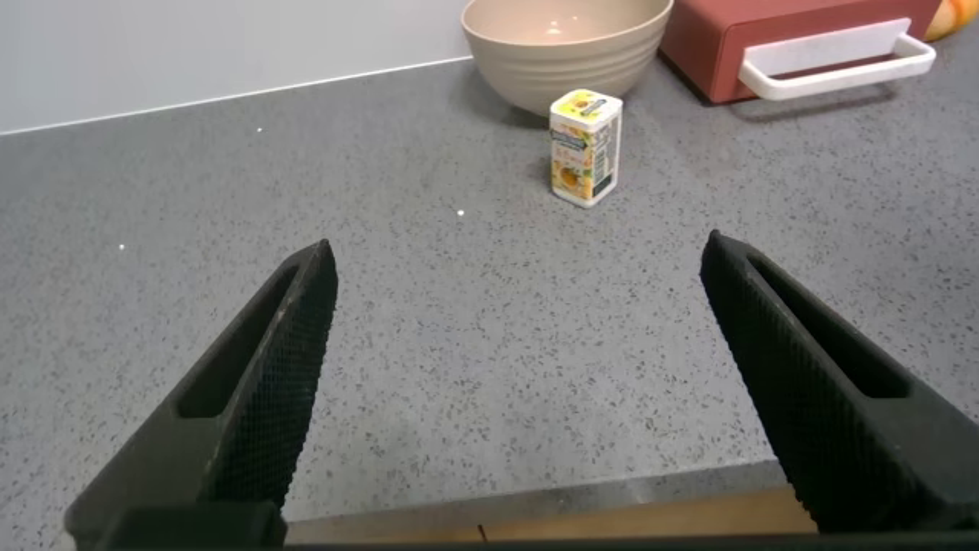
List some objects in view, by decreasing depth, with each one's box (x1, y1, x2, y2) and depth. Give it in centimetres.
- beige bowl: [462, 0, 673, 115], 41.2 cm
- small white yellow box: [551, 90, 623, 208], 34.7 cm

